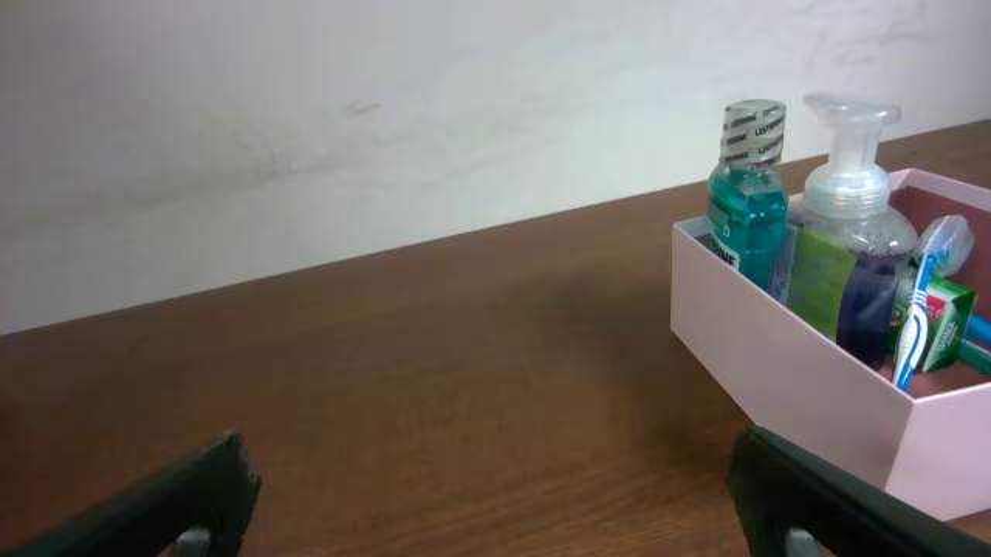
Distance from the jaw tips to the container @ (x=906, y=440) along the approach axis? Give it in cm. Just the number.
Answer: 7.9
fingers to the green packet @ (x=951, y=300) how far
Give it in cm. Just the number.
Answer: 33.2
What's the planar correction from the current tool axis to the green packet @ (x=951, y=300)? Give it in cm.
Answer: 26.6 to the right, 6.7 down
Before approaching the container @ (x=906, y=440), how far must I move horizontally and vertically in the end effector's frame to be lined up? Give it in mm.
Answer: 164 to the right, 72 down
